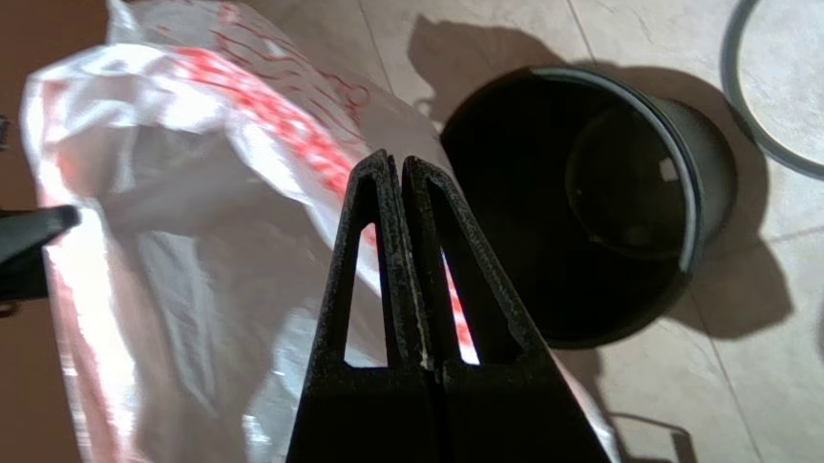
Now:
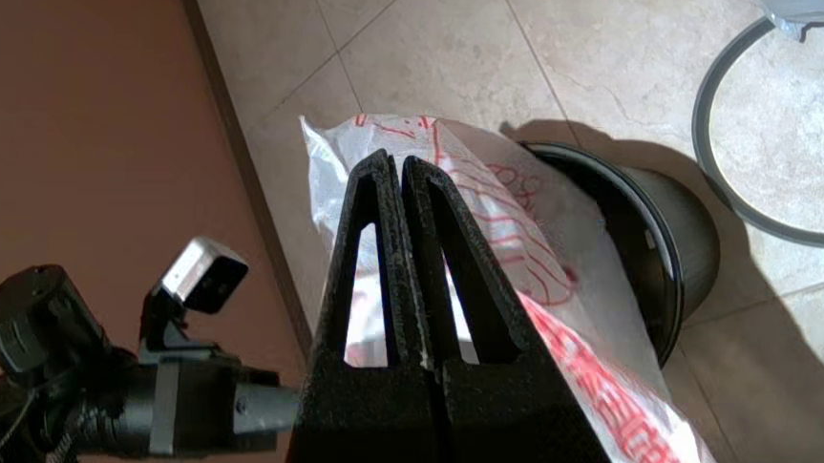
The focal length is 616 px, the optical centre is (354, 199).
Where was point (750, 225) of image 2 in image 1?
[771, 160]
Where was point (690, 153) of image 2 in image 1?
[716, 82]
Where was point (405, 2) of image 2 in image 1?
out of view
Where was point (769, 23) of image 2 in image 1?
out of view
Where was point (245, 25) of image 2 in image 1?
out of view
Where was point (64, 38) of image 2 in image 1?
out of view
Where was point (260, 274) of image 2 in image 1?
hidden
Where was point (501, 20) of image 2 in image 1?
out of view
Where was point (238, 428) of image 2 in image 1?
moved
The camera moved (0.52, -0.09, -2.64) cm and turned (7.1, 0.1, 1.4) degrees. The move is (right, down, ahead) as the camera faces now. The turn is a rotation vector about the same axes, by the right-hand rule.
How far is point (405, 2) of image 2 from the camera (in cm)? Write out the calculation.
In image 1: out of view, so can't triangulate
Estimated depth ≈ 97.2 cm
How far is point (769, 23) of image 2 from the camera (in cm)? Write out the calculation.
In image 1: out of view, so can't triangulate
Estimated depth ≈ 65.4 cm
